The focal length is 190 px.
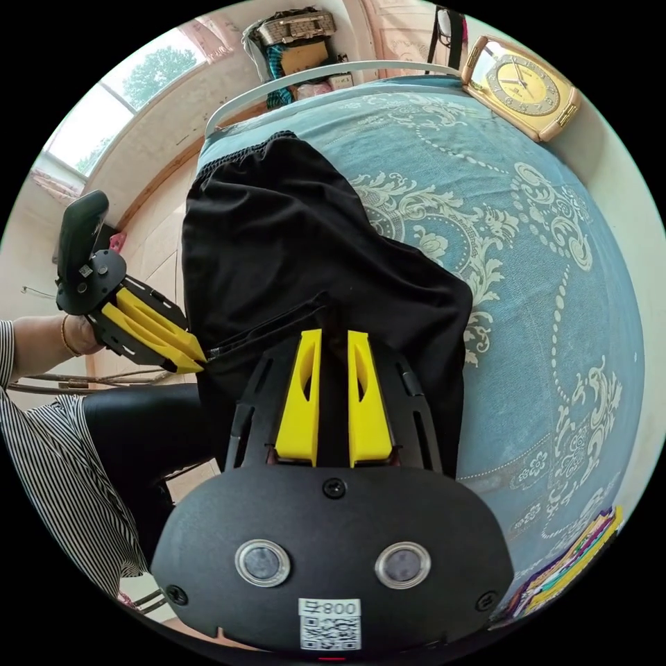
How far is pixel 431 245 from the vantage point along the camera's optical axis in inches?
6.69

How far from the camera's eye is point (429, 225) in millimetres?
172

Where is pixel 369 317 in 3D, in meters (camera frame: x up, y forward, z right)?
(0.020, 0.168, 0.033)

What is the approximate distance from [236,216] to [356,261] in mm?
149

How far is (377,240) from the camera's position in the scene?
0.16m

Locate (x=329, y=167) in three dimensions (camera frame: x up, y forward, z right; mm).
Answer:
(200, 174, -3)

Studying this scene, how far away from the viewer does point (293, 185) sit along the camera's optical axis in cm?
18.0

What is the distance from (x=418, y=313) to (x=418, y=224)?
10.3 cm

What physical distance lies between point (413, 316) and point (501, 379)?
11.1cm

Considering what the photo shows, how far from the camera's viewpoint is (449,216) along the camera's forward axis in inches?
6.60

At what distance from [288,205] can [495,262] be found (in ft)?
0.75

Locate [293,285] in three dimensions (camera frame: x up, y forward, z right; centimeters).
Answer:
(5.2, 18.1, -3.6)

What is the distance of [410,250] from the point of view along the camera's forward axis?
0.532 feet

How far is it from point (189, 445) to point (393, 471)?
280mm

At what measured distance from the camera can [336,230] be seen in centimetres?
16.7

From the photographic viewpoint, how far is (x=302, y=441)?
2.42 inches

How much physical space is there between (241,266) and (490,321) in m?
0.26

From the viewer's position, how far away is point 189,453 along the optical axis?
203 millimetres
